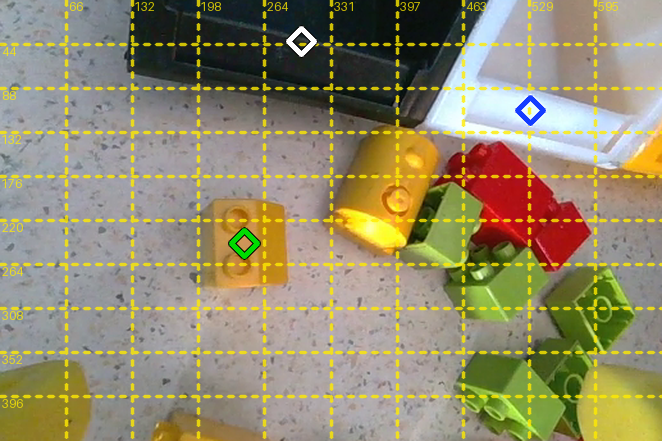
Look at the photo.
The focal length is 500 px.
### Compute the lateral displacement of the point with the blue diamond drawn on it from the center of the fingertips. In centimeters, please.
8.9cm to the right

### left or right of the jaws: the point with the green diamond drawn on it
Left

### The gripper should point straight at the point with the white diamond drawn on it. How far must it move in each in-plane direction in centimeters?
1.2cm to the left / 4.3cm up

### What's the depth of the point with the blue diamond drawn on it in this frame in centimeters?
22.4cm

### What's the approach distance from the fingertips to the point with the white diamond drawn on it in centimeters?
12.3cm

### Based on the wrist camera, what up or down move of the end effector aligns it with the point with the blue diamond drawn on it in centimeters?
0.9cm up

